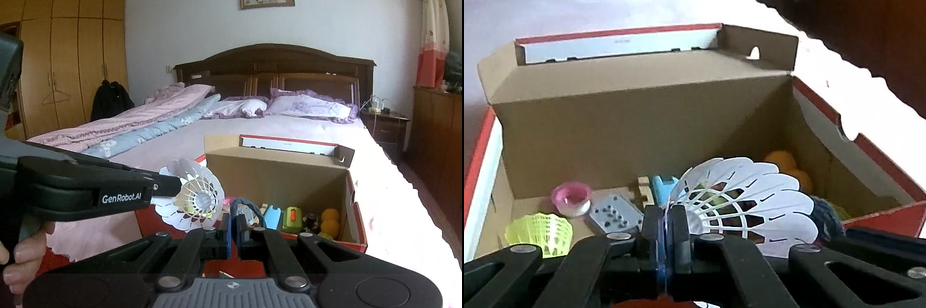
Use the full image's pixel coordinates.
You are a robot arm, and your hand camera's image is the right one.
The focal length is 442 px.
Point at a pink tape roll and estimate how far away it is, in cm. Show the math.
Pixel: (572, 197)
Opposite edges: (550, 200), (591, 200)
Apparent span = 591 - 550 = 41 px
Actual span ≈ 4.4 cm
Distance from the camera = focal length · actual span / apparent span = 442 · 4.4 / 41 = 47.4 cm
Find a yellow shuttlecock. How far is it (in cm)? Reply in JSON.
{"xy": [542, 232], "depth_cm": 35.8}
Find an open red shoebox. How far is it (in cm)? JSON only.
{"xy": [882, 174], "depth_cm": 32.5}
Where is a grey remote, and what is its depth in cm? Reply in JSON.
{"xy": [613, 216], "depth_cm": 43.2}
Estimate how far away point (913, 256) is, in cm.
13.6
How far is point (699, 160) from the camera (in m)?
0.498
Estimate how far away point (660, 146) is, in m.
0.480
